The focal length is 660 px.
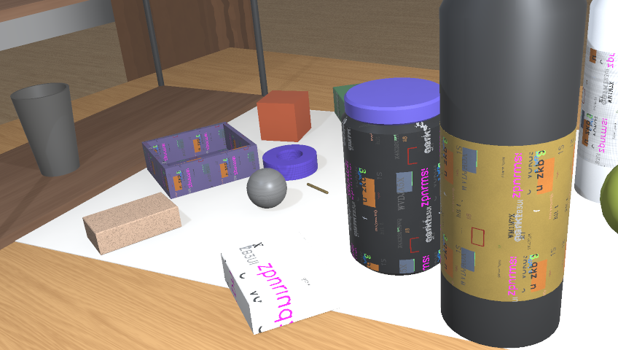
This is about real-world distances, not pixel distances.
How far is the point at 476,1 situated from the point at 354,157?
0.594 feet

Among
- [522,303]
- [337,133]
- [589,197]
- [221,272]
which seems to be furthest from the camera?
[337,133]

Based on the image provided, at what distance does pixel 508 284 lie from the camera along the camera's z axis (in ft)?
1.45

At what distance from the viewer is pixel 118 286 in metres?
0.58

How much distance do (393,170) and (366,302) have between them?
0.11 metres

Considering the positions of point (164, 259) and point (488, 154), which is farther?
point (164, 259)

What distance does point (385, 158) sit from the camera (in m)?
0.51

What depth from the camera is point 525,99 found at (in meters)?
0.39

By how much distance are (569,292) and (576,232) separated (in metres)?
0.10

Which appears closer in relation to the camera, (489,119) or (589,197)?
(489,119)

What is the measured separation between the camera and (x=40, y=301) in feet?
1.88

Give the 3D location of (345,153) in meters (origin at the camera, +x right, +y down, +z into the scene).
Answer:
(0.030, -0.018, 0.542)

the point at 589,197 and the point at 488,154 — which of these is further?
the point at 589,197

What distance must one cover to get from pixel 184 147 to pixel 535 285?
510 mm

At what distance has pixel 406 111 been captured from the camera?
1.629 feet

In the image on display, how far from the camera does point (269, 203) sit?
26.74 inches

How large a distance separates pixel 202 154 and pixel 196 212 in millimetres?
158

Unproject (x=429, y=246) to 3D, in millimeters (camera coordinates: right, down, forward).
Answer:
(101, 59, 547)

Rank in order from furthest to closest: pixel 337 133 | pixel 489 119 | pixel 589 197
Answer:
pixel 337 133, pixel 589 197, pixel 489 119

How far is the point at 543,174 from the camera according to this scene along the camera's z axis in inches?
16.17

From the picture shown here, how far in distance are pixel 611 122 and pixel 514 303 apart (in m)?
0.25

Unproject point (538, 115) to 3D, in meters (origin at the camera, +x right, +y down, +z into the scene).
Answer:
(0.138, -0.036, 0.393)

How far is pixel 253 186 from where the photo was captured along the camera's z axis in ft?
2.22
